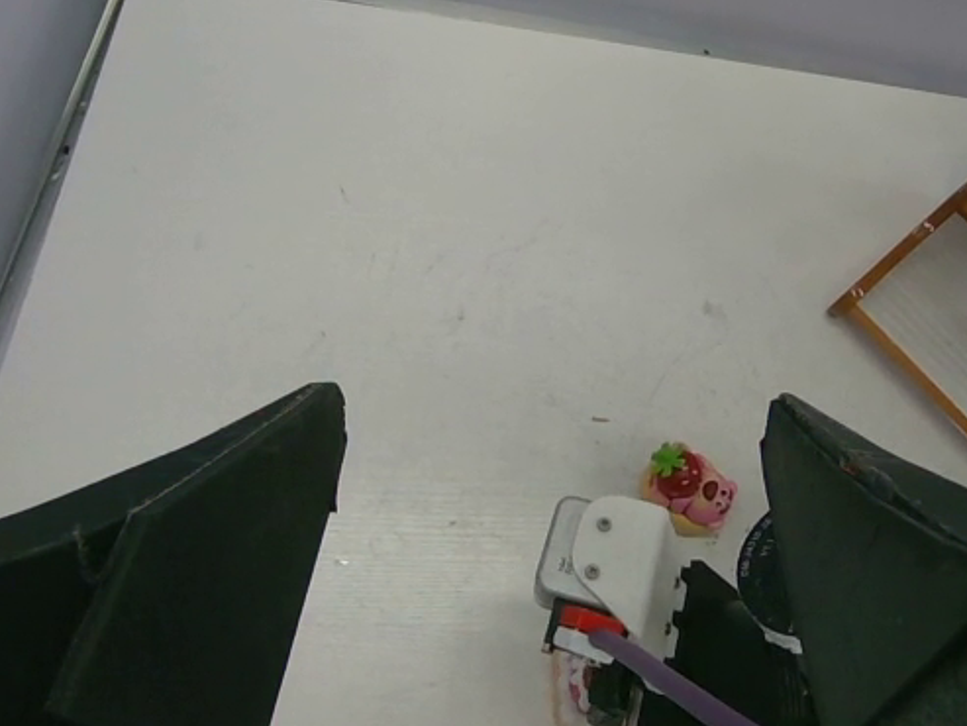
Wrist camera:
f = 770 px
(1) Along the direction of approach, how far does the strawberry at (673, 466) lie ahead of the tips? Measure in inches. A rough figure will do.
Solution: 6 inches.
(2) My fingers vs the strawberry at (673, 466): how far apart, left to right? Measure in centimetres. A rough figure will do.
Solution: Right: 6 centimetres.
